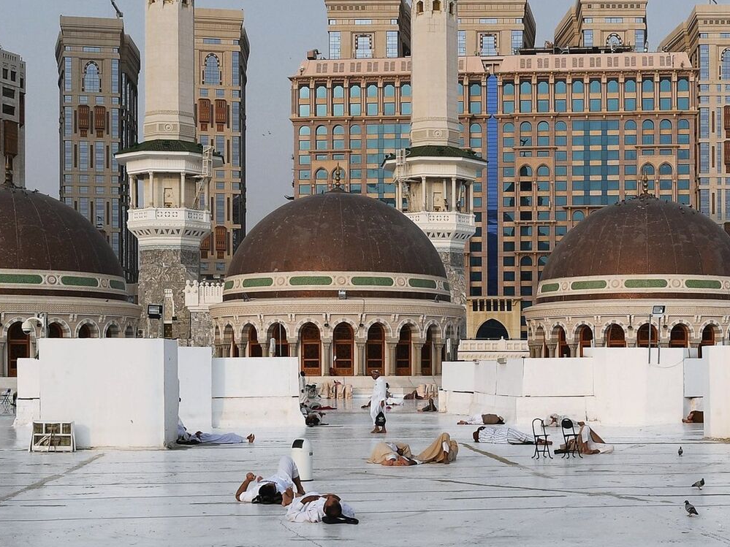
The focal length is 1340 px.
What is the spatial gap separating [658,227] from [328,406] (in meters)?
29.0

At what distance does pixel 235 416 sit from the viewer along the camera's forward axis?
112 ft

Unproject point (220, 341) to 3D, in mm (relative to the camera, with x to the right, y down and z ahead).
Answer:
(-7578, 3600, 71677)

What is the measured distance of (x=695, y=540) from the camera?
1247cm

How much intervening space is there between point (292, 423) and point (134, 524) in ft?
64.4

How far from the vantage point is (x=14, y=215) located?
7296 cm

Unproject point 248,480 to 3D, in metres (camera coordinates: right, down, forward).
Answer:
(-1.41, 2.52, 16.48)

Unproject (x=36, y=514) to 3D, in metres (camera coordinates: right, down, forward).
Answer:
(-3.72, 2.75, 15.61)

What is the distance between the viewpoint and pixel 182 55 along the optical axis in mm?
81125

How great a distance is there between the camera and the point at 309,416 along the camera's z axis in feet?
123

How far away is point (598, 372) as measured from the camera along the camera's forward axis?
1301 inches

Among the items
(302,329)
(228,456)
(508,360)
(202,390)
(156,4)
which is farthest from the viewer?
(156,4)

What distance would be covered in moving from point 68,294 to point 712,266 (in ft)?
114

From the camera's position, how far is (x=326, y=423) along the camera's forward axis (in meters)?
38.0

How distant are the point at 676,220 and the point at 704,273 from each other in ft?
12.4

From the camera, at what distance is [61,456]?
2470 centimetres

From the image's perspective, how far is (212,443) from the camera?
2816cm

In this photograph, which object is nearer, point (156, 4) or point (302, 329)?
point (302, 329)

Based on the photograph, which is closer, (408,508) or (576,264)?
(408,508)

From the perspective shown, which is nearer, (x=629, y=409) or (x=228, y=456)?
(x=228, y=456)

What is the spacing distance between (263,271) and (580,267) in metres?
17.9

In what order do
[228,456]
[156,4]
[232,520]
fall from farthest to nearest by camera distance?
[156,4]
[228,456]
[232,520]

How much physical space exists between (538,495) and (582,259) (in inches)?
2316
